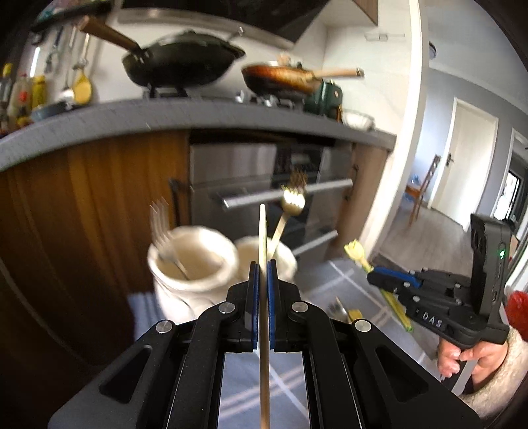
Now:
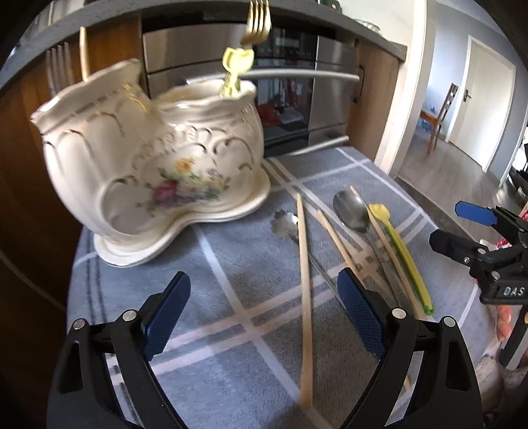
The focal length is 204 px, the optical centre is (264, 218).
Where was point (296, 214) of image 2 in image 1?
hidden
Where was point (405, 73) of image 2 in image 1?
[392, 161]
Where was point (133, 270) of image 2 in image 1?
hidden
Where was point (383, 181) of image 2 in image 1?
[361, 289]
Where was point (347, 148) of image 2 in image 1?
[338, 261]
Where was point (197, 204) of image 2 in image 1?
hidden
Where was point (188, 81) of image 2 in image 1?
[225, 202]
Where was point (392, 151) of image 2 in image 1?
[374, 233]
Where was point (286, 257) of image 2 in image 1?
hidden
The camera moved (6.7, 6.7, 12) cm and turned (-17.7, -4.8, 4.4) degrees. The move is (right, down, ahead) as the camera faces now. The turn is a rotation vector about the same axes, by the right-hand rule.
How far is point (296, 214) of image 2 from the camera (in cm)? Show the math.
Match in image 1: hidden, so can't triangulate
Estimated depth ≈ 20.0 cm
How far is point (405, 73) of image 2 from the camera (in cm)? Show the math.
Match in image 1: (392, 161)
Lens distortion: too large to triangulate
Estimated depth ≈ 58.8 cm
